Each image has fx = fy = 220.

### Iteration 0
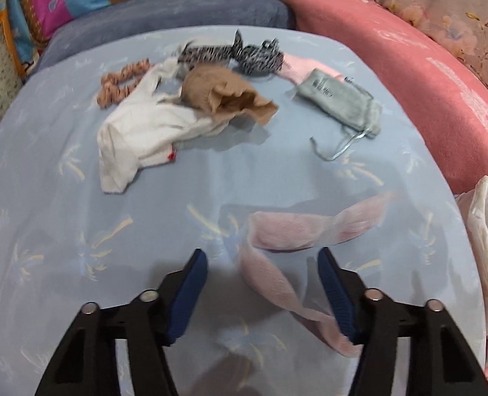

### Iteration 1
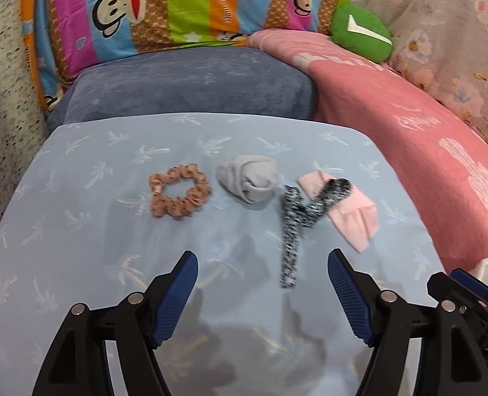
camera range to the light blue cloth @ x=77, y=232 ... 20.1 centimeters.
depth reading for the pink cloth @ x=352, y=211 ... 25.5 centimeters.
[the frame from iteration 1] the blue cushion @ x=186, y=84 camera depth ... 46.5 centimeters.
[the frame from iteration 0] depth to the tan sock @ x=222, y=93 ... 13.3 centimeters.
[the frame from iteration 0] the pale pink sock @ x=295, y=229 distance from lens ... 13.4 centimeters.
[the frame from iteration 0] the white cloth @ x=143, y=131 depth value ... 15.4 centimeters.
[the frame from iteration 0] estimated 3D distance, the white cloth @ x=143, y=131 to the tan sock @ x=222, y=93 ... 6.9 centimeters.
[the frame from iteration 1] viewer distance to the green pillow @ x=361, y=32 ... 74.4 centimeters.
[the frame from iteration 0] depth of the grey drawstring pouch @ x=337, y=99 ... 20.7 centimeters.
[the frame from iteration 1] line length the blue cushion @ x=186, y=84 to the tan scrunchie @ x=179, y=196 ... 34.7 centimeters.
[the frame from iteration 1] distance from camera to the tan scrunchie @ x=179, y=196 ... 24.8 centimeters.
